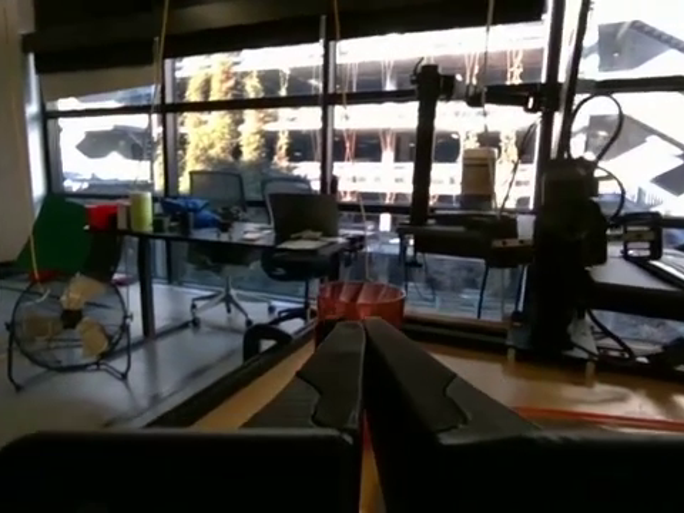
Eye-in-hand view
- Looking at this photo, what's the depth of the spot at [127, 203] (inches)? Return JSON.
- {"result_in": 87.4}
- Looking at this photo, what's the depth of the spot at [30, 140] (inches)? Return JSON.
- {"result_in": 149.0}
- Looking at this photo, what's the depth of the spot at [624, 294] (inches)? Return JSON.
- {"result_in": 36.4}
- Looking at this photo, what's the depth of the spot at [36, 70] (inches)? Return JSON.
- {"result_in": 146.5}
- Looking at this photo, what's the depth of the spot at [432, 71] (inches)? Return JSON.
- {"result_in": 42.7}
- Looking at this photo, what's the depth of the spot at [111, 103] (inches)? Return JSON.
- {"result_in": 142.6}
